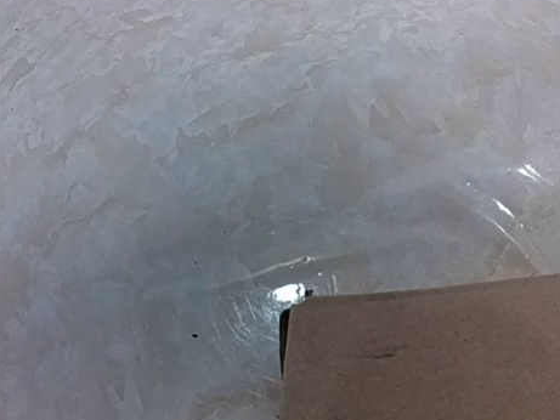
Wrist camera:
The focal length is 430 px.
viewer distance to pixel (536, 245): 191 millimeters
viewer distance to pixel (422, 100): 225 millimeters
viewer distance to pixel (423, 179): 211 millimeters
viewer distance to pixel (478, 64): 226 millimeters
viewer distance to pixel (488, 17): 235 millimeters
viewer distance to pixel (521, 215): 196 millimeters
